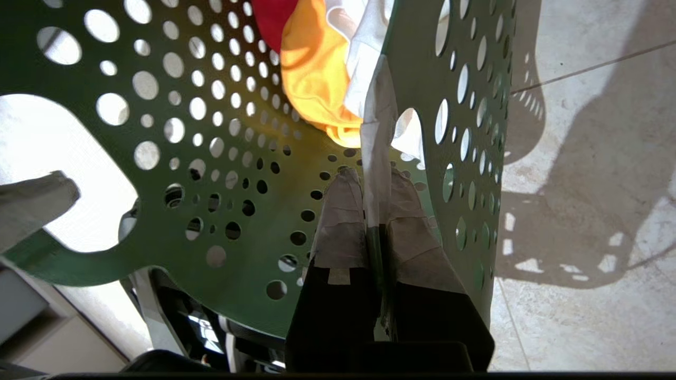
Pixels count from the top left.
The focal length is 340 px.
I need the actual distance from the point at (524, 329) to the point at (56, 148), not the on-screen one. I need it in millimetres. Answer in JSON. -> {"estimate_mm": 1166}
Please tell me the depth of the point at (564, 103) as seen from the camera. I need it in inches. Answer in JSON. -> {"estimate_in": 16.1}
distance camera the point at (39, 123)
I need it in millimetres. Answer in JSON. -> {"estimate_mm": 853}
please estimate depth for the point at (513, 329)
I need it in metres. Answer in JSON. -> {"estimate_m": 0.613}
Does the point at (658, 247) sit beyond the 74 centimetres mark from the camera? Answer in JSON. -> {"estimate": false}
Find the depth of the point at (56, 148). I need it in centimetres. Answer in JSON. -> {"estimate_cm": 88.4}
